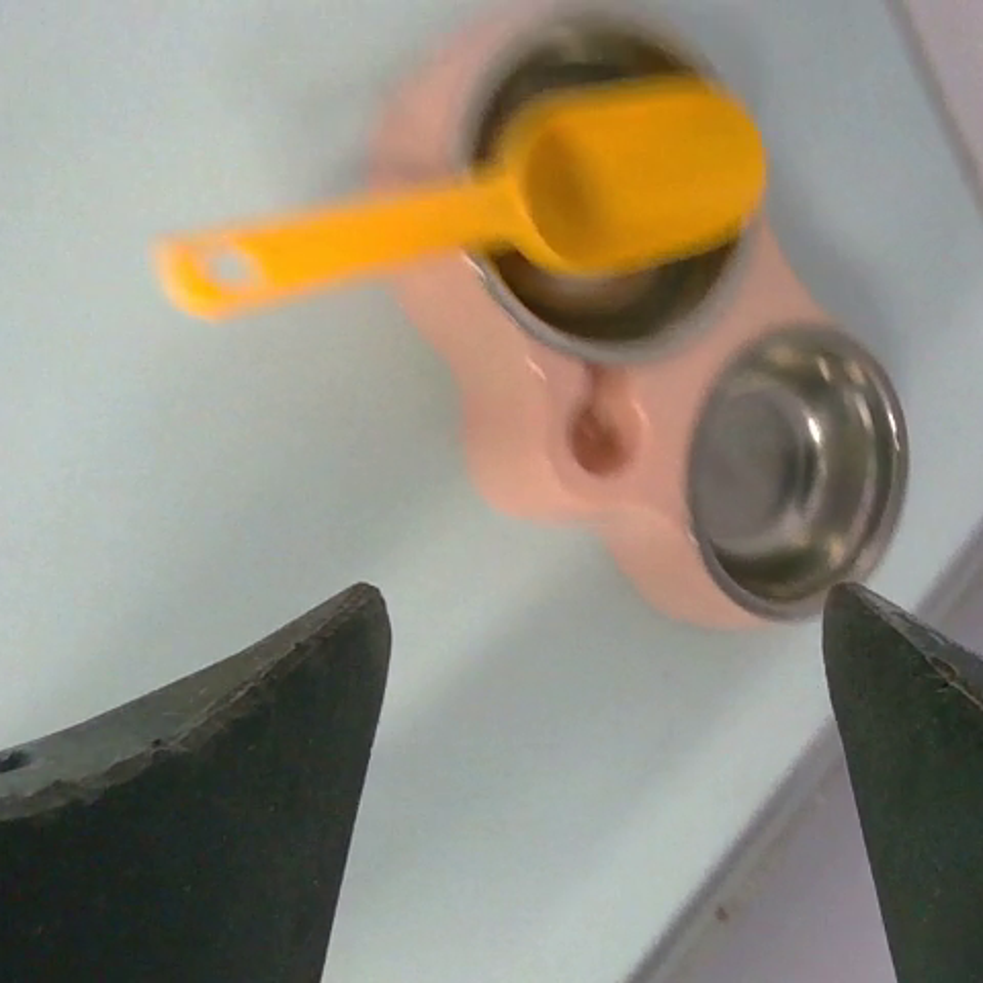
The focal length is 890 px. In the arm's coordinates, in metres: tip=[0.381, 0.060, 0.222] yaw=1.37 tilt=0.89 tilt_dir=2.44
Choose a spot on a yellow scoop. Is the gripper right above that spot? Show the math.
Yellow scoop: at (619, 185)
Going straight down, the gripper lands at: (313, 475)
Gap right in the picture ≈ 0.104 m
Gap up in the picture ≈ 0.108 m
Picture right, in the arm's axes = (cos(yaw), sin(yaw)) = (cos(1.37), sin(1.37)) = (0.199, 0.980)
Picture up, in the arm's axes = (-sin(yaw), cos(yaw)) = (-0.980, 0.199)
Move = gap right × picture right + gap up × picture up = 0.104 × (0.199, 0.980) + 0.108 × (-0.980, 0.199) = (-0.085, 0.123) m
Goal = tip + move = (0.381, 0.060) + (-0.085, 0.123) = (0.296, 0.183) m
Distance to move = √((-0.085)² + 0.123²) = 0.150 m
Lined up (within 0.02 m)? 0.150 ≥ 0.02, so no
